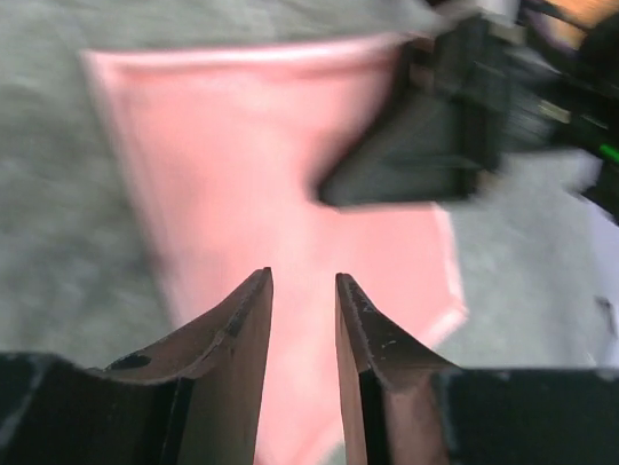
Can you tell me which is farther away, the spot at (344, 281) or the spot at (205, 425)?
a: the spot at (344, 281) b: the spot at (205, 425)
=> a
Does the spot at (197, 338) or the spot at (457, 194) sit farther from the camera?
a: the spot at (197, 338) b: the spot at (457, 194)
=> b
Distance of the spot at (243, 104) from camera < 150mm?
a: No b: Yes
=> a
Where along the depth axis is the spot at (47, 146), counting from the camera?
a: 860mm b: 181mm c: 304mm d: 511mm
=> b
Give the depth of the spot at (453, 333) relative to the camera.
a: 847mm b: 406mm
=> b
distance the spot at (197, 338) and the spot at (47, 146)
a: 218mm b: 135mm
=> b
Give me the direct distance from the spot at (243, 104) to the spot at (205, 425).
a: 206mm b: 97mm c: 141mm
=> a
